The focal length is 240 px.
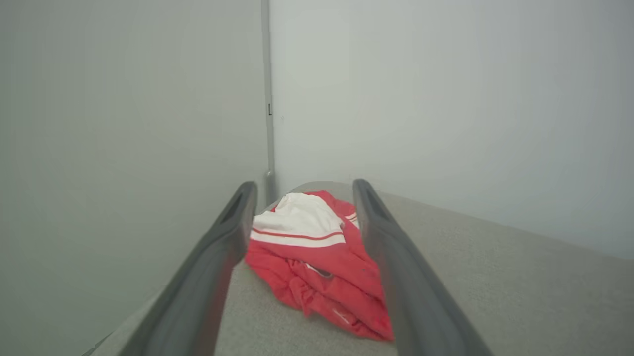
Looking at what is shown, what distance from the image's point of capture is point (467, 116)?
1.772 feet

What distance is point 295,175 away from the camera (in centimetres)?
85.0

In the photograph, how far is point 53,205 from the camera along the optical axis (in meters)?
0.365

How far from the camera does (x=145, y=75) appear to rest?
1.512 ft

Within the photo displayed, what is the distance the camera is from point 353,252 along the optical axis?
0.264 metres

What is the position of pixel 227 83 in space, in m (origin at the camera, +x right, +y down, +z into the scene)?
(-0.230, -0.226, 0.632)

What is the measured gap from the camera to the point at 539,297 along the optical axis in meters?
0.264

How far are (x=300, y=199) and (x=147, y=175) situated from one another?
0.352 m

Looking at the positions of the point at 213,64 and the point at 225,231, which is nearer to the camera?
the point at 225,231

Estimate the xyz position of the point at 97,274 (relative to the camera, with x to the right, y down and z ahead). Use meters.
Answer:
(-0.415, 0.200, 0.441)

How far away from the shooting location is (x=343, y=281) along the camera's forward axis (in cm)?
24.1

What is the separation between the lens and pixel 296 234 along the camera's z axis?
0.301 m

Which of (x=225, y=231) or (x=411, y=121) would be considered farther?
(x=411, y=121)

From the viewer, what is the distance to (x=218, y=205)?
68.0cm

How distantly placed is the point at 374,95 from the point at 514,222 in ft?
1.493

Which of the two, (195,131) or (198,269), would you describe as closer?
(198,269)

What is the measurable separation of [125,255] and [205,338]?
0.575 m

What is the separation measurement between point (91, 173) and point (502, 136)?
0.811m

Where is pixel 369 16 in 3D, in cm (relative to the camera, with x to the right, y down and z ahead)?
(12.9, -36.9, 57.3)

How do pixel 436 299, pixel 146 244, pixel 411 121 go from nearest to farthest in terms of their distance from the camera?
1. pixel 436 299
2. pixel 146 244
3. pixel 411 121

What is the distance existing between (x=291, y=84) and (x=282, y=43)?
0.118 m

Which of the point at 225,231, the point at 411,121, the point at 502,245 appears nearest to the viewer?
the point at 225,231

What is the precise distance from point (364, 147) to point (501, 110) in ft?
1.053
